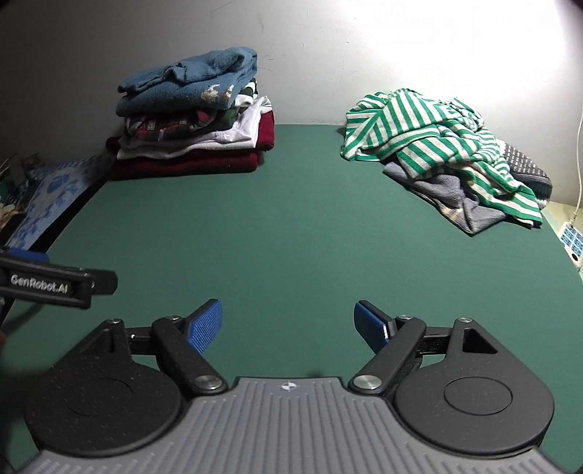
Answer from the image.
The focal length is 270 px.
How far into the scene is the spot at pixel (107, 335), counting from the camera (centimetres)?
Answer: 7.1 centimetres
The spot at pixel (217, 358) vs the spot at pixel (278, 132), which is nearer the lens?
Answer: the spot at pixel (217, 358)
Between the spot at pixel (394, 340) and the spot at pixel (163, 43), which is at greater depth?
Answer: the spot at pixel (163, 43)
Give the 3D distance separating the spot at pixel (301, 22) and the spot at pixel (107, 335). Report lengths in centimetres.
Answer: 55.7 centimetres
